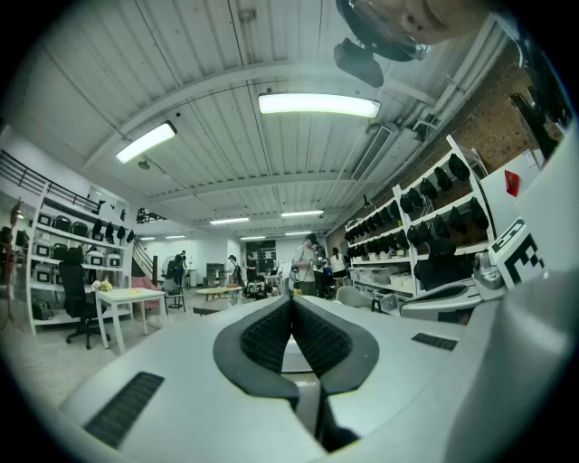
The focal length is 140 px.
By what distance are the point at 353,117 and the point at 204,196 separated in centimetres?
362.8

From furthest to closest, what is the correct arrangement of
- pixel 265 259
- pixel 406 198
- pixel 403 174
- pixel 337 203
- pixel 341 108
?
pixel 265 259 → pixel 337 203 → pixel 403 174 → pixel 406 198 → pixel 341 108

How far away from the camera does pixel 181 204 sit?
11.050 feet

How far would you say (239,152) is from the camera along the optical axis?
6.711ft

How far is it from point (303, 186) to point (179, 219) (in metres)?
4.10

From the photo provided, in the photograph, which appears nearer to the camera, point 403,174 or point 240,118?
point 240,118

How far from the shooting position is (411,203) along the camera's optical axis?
1.38 metres

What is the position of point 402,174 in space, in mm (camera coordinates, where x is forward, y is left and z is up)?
(2105, -2207, 1055)

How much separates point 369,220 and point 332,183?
4.462 feet

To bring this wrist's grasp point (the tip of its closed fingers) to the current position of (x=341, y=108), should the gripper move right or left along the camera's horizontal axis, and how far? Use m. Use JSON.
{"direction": "right", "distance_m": 0.526}

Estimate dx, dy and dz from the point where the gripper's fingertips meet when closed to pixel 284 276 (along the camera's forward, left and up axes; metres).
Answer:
(3.753, 0.135, -1.335)

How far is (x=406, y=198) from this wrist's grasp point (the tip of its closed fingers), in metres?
2.07

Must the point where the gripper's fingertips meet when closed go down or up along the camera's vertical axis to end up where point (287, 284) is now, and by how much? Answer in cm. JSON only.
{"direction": "down", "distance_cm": 158.4}

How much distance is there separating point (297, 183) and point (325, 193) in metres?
1.31

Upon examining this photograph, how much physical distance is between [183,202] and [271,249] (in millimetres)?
3452

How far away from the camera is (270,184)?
270.5cm

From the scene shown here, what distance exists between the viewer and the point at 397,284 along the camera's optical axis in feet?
5.54

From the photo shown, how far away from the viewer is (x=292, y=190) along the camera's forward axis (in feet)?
11.24

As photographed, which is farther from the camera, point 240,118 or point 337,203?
point 337,203

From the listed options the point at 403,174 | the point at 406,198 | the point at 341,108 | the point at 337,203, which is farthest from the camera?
the point at 337,203

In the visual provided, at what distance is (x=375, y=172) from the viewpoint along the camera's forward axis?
2.27 m

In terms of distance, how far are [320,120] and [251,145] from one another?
1119 mm

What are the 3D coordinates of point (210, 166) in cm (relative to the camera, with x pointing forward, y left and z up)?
(224.8, 148.7, 118.1)

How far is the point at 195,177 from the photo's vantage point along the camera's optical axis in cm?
246.2

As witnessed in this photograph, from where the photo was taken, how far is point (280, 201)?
3.98 metres

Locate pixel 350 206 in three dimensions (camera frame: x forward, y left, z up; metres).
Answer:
(4.655, -2.232, 0.812)

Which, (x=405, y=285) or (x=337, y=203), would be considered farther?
(x=337, y=203)
